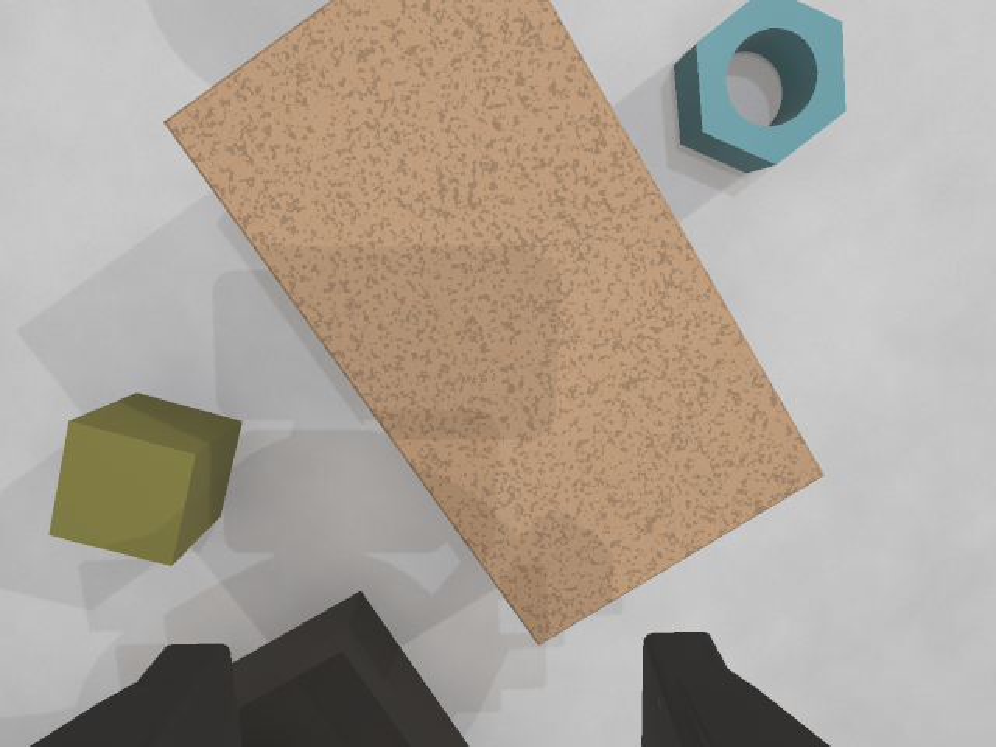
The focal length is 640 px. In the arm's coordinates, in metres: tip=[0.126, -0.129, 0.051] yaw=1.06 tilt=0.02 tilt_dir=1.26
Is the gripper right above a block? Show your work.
Block: pixel (143, 476)
Going straight down, the gripper lands at: (460, 501)
Offset right in the picture ≈ -0.086 m
Offset up in the picture ≈ 0.001 m
Picture right, in the arm's axes = (cos(yaw), sin(yaw)) = (cos(1.06), sin(1.06)) = (0.489, 0.872)
Picture up, in the arm's axes = (-sin(yaw), cos(yaw)) = (-0.872, 0.489)
Move = offset right × picture right + offset up × picture up = -0.086 × (0.489, 0.872) + 0.001 × (-0.872, 0.489) = (-0.043, -0.075) m
New position = tip + move = (0.126, -0.129) + (-0.043, -0.075) = (0.083, -0.204) m
Distance to move = √((-0.043)² + (-0.075)²) = 0.086 m
Lined up (within 0.02 m)? 0.086 ≥ 0.02, so no
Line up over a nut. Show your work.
Nut: pixel (797, 66)
Going straight down, the gripper lands at: (460, 501)
Offset right in the picture ≈ 0.096 m
Offset up in the picture ≈ 0.105 m
Picture right, in the arm's axes = (cos(yaw), sin(yaw)) = (cos(1.06), sin(1.06)) = (0.489, 0.872)
Picture up, in the arm's axes = (-sin(yaw), cos(yaw)) = (-0.872, 0.489)
Move = offset right × picture right + offset up × picture up = 0.096 × (0.489, 0.872) + 0.105 × (-0.872, 0.489) = (-0.045, 0.135) m
New position = tip + move = (0.126, -0.129) + (-0.045, 0.135) = (0.081, 0.006) m
Distance to move = √((-0.045)² + 0.135²) = 0.142 m
Lined up already (within 0.02 m)? 0.142 ≥ 0.02, so no
